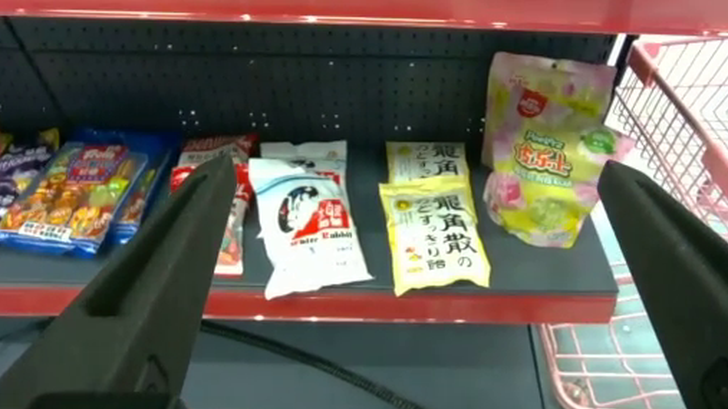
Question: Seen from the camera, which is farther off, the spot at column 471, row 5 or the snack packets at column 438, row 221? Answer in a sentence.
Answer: Of the pair the spot at column 471, row 5 and the snack packets at column 438, row 221, the one farther out is the snack packets at column 438, row 221.

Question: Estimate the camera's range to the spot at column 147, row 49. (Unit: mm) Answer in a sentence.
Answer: From where the picture was taken, the spot at column 147, row 49 is about 695 millimeters away.

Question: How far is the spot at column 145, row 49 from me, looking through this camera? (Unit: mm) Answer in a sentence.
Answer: The distance between the lens and the spot at column 145, row 49 is 695 millimeters.

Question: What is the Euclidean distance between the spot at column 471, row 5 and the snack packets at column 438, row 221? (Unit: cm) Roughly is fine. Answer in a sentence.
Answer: Measured point to point, the spot at column 471, row 5 and the snack packets at column 438, row 221 are 36 centimeters apart.

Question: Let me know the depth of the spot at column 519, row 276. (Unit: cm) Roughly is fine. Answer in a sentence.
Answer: The camera sees the spot at column 519, row 276 at a depth of 61 centimeters.

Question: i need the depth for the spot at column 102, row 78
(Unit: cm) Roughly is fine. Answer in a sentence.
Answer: From where the picture was taken, the spot at column 102, row 78 is about 74 centimeters away.

